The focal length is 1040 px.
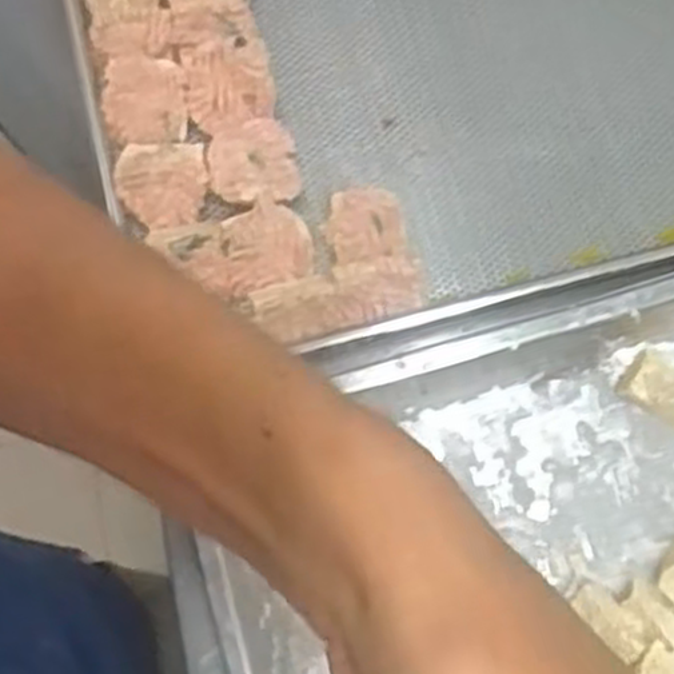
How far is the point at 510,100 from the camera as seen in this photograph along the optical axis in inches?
26.84

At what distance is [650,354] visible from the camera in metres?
0.60

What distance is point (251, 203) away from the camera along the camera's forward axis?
63.4 centimetres

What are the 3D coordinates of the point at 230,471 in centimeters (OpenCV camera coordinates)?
(-2.4, 3.1, 23.8)

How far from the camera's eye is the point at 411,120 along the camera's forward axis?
2.234 ft

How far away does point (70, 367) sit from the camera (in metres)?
0.28

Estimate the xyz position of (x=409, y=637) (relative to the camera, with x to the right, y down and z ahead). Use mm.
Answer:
(14, 56, 195)

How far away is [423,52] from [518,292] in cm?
19.1

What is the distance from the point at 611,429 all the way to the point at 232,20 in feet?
1.13

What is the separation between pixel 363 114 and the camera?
2.242 feet

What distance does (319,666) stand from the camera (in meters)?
0.59

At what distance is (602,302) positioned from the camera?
56.6 cm

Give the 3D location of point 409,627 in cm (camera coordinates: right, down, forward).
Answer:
(1.4, 5.5, 19.6)

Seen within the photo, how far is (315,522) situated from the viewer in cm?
21.9
